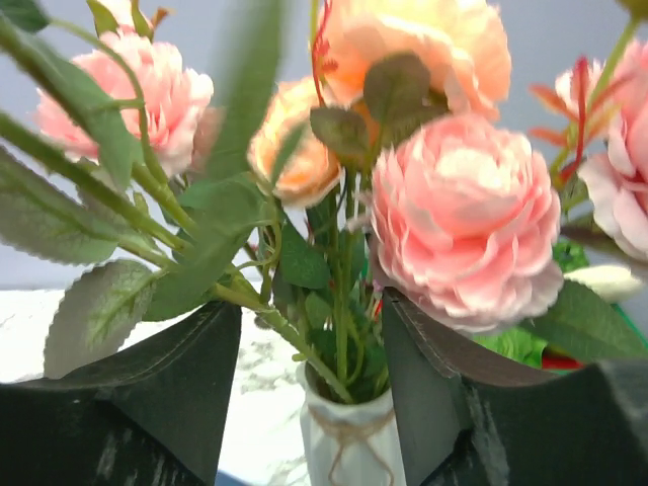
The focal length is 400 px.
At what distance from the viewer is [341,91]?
0.494ft

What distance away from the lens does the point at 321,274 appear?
0.210 meters

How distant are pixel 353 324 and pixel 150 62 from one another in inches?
6.67

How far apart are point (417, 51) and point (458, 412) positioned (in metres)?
0.111

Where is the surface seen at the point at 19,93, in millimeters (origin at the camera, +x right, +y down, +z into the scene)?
(-431, -212, 551)

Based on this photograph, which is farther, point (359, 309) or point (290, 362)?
point (290, 362)

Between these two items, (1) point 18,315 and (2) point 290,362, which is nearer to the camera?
(2) point 290,362

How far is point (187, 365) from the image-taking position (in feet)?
0.298

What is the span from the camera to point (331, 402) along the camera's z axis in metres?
0.244

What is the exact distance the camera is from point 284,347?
1.925 feet

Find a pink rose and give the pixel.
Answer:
(460, 218)

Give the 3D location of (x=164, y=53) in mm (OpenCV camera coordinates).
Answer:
(-74, -88, 180)

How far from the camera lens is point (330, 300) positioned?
0.737 ft

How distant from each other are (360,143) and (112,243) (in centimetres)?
9.2

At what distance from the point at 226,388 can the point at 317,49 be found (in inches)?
4.88

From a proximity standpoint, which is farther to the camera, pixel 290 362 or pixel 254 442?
pixel 290 362

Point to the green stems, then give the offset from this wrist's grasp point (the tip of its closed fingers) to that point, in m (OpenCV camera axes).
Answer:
(339, 305), offset (0.013, 0.014, 0.075)

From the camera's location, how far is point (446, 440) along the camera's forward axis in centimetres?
7.0

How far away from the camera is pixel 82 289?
0.346ft
